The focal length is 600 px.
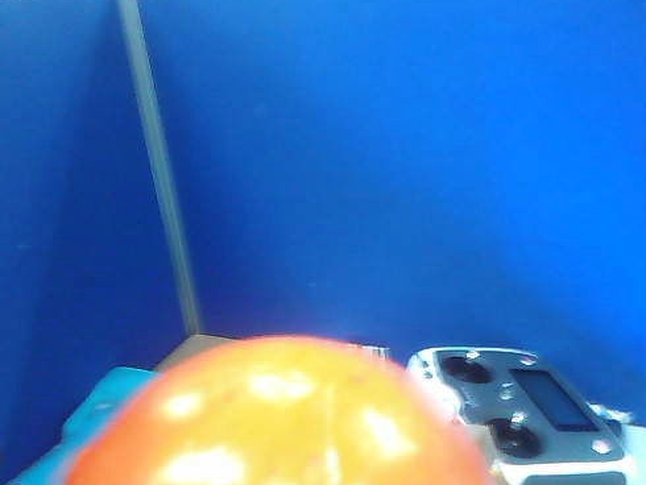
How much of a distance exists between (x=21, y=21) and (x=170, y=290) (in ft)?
1.074

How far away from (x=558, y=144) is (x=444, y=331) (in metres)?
0.223

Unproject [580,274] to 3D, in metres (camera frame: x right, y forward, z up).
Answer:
(0.235, 0.541, -0.030)

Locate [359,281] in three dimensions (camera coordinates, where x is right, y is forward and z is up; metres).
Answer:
(0.039, 0.643, -0.042)

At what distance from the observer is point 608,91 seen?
47.9 cm

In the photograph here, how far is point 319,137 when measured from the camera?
23.50 inches

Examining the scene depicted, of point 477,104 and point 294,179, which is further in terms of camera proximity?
point 294,179

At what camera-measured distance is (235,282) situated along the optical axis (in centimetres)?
71.5

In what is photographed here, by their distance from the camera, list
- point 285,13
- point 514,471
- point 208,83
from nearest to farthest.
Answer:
point 514,471 → point 285,13 → point 208,83

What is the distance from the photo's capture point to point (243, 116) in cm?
62.2

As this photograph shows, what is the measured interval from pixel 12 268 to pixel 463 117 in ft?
1.322

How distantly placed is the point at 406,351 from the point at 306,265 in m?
0.146

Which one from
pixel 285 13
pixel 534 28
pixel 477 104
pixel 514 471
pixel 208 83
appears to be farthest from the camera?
pixel 208 83

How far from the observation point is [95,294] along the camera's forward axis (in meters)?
0.595

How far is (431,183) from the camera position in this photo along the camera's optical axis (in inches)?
22.35

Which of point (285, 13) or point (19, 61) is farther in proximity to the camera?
point (285, 13)

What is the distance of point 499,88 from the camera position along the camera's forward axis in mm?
511

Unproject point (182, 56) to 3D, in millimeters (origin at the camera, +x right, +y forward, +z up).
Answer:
(-143, 624, 190)

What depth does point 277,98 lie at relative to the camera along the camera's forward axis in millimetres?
599

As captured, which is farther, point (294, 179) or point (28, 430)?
point (294, 179)

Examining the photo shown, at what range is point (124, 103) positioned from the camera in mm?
609

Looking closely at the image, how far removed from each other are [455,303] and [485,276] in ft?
0.150

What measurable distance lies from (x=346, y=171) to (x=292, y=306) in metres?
0.184
